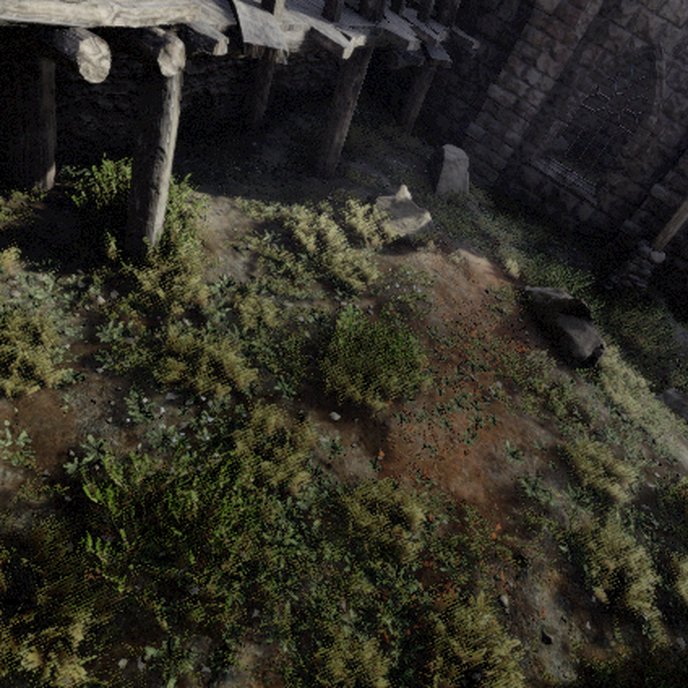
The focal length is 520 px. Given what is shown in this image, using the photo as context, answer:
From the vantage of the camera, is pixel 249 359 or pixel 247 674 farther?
pixel 249 359

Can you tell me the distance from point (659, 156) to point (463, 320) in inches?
338

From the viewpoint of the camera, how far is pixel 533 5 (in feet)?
42.0

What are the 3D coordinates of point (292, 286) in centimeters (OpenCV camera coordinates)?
(-76, -80, 755)

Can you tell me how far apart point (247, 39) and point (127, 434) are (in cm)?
425

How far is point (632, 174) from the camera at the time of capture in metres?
13.6

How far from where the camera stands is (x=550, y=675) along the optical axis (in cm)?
466

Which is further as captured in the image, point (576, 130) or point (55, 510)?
point (576, 130)

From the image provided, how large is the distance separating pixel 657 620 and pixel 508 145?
39.0 feet

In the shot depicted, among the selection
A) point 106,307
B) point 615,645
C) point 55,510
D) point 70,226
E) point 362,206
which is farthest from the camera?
point 362,206

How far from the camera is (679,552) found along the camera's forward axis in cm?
620

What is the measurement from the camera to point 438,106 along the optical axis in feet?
48.9

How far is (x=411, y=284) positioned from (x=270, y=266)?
2.25 metres

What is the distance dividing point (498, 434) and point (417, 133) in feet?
33.2

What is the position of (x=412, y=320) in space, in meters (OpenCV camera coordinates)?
(1.01, -0.32, 7.90)

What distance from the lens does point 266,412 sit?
553 centimetres

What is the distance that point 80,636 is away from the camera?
11.7 ft

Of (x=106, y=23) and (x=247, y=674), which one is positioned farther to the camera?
(x=106, y=23)

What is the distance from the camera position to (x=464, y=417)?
267 inches

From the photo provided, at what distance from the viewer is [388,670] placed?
4315 millimetres

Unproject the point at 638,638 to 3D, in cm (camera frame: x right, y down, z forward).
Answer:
(304, 307, 525)

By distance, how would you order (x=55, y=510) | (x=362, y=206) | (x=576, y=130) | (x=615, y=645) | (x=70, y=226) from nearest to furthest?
(x=55, y=510) → (x=615, y=645) → (x=70, y=226) → (x=362, y=206) → (x=576, y=130)

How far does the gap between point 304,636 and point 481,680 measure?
1.64 meters
